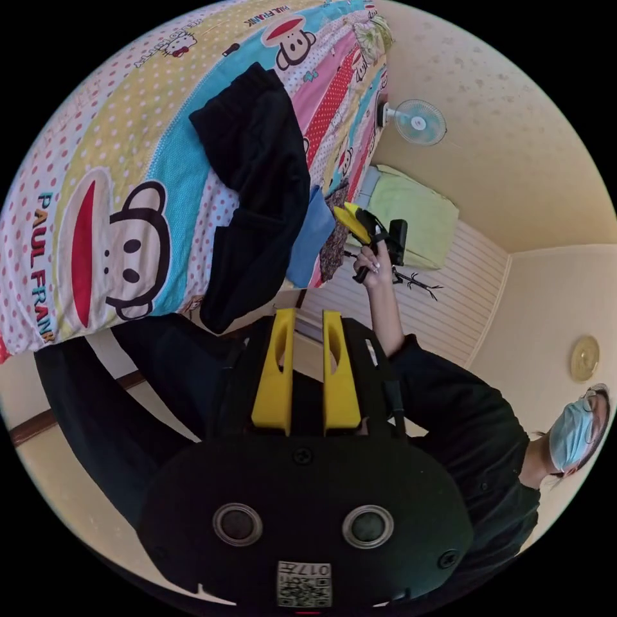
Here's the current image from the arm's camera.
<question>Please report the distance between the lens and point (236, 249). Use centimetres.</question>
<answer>33.2 cm.</answer>
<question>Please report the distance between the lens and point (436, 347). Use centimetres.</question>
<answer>240.6 cm.</answer>
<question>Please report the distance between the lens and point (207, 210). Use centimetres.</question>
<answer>26.6 cm.</answer>
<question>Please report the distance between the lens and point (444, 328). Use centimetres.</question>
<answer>230.7 cm.</answer>
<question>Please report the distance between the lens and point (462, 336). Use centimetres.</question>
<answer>222.9 cm.</answer>
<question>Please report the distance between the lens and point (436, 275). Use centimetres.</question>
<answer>217.5 cm.</answer>
